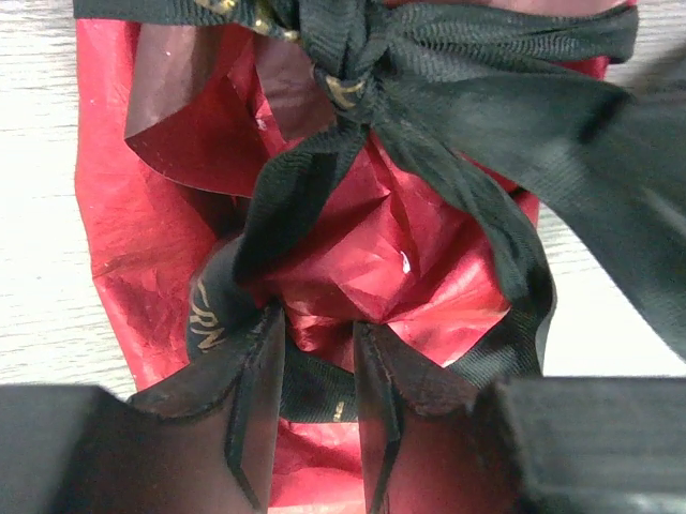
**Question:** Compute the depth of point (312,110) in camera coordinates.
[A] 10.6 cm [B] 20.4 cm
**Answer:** A

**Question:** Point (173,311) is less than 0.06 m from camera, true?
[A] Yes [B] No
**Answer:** B

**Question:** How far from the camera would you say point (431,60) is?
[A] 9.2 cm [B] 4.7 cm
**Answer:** A

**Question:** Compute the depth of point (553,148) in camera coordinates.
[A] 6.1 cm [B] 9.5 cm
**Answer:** B

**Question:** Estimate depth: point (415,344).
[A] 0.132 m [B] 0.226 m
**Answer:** A

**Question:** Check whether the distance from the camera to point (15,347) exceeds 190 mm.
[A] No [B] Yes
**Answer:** A

